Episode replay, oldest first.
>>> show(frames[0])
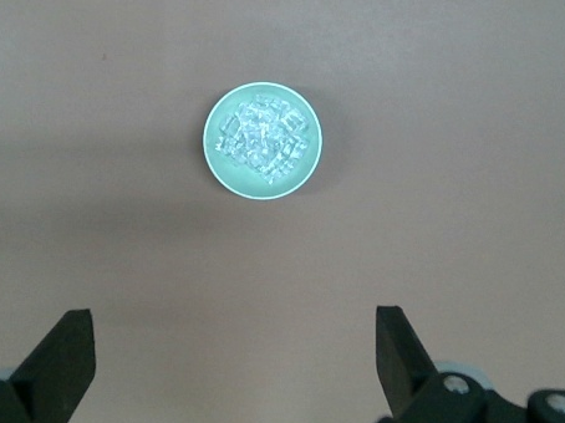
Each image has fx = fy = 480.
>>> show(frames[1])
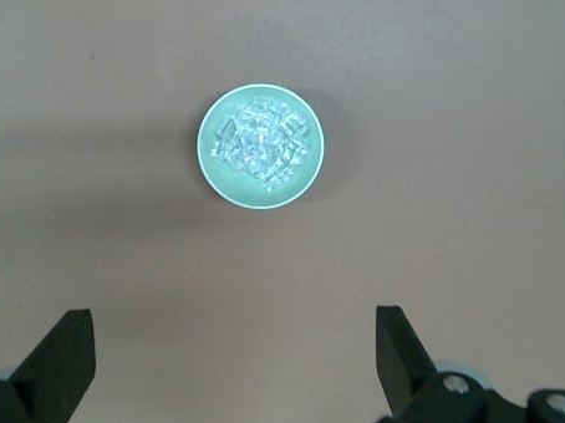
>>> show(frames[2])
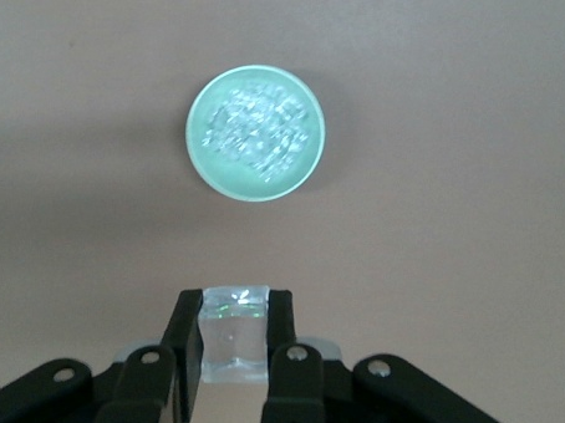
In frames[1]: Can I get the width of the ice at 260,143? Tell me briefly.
97 mm
